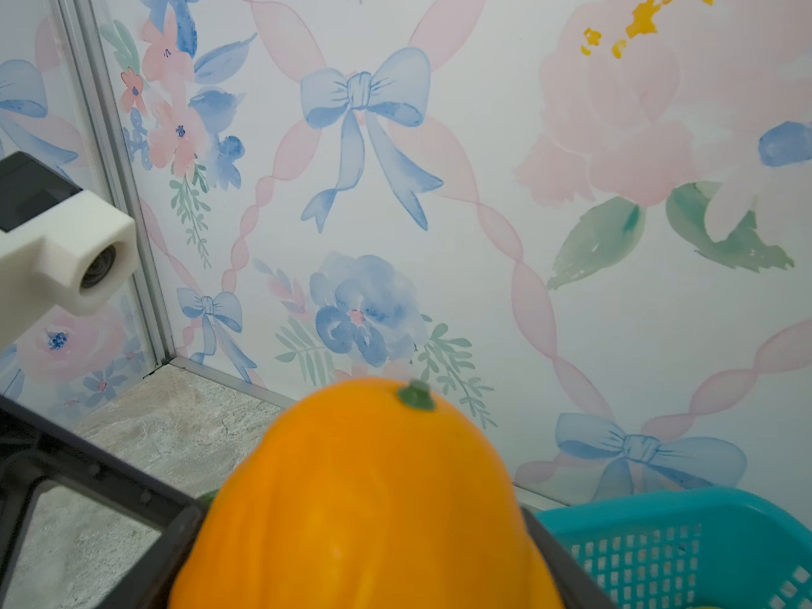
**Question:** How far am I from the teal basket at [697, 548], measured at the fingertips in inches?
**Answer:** 13.8in

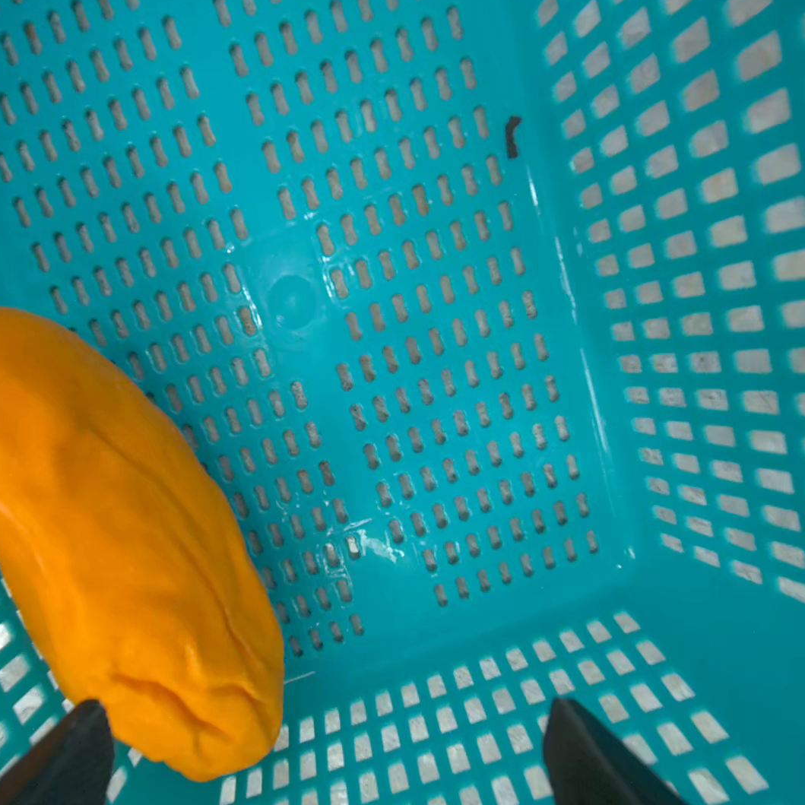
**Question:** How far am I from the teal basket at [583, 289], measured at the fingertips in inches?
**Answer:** 6.2in

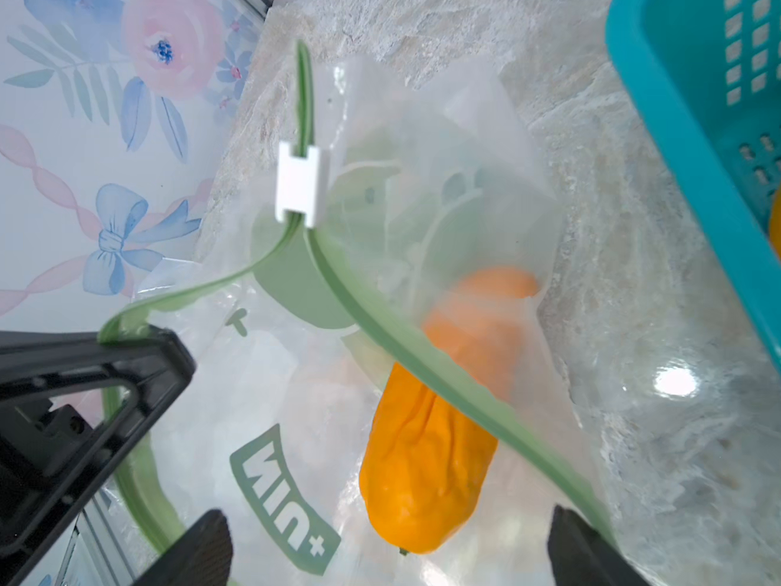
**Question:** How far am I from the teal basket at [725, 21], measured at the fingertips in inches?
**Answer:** 9.5in

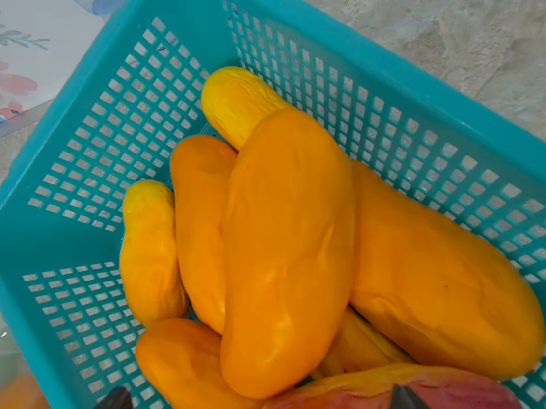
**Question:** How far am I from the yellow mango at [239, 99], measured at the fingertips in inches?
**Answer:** 8.1in

